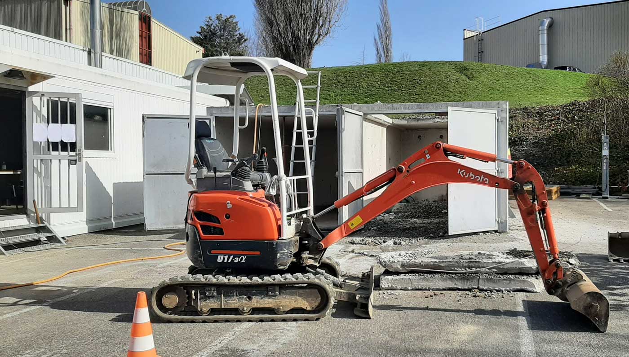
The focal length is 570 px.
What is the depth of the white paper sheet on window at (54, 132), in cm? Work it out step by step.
Edges: (54, 123), (54, 142)
Actual span ≈ 37.1 cm
Span in the image = 142 - 123 = 19 px
Distance = focal length × actual span / span in the image = 570 × 37.1 / 19 = 1113.0 cm
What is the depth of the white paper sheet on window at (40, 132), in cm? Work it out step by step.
Edges: (40, 123), (40, 142)
Actual span ≈ 37.7 cm
Span in the image = 142 - 123 = 19 px
Distance = focal length × actual span / span in the image = 570 × 37.7 / 19 = 1131.0 cm
